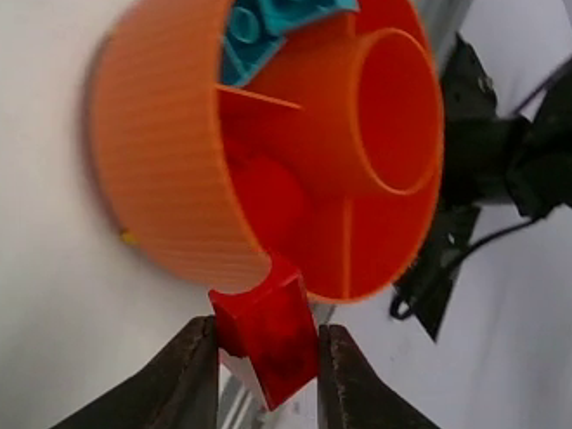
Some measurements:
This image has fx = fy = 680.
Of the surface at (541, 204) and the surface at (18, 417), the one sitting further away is the surface at (541, 204).
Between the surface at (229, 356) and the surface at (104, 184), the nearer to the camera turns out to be the surface at (229, 356).
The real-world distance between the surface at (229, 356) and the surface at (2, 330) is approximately 157 mm.
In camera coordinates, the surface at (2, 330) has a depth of 266 mm.
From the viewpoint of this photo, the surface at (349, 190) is 264 mm away.
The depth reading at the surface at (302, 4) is 270 mm.
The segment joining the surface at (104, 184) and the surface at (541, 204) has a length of 284 mm.
